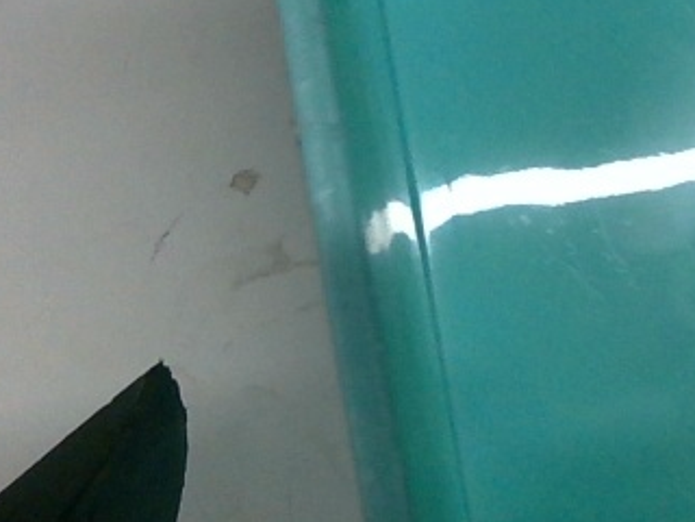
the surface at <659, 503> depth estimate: 163 mm
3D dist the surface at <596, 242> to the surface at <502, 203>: 20 mm
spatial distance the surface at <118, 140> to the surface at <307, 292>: 49 mm
